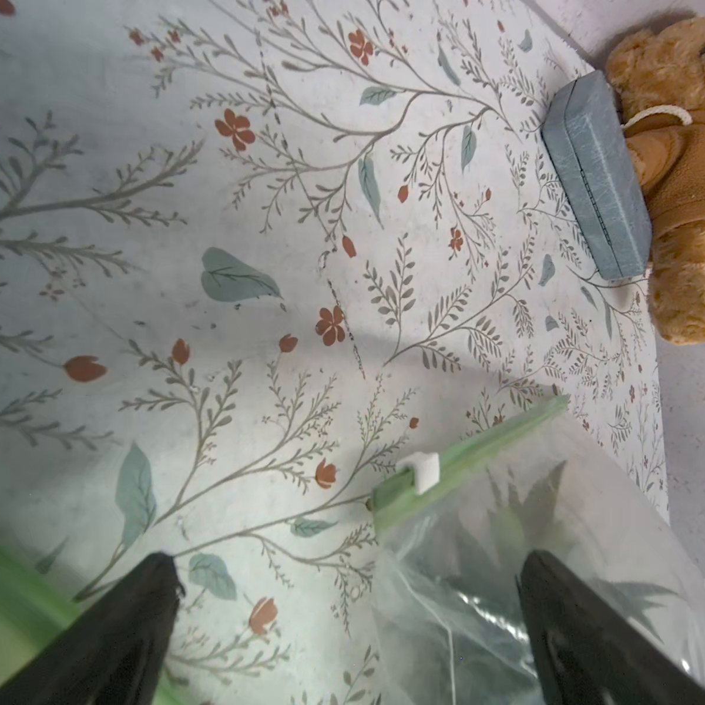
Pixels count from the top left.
Dragging the grey case at (584, 138) to the left in the image: away from the centre or toward the centre?
A: away from the centre B: toward the centre

B

Which side of the grey case at (584, 138) would you tap to send it toward the middle of the picture, right or left?
A: left B: right

B

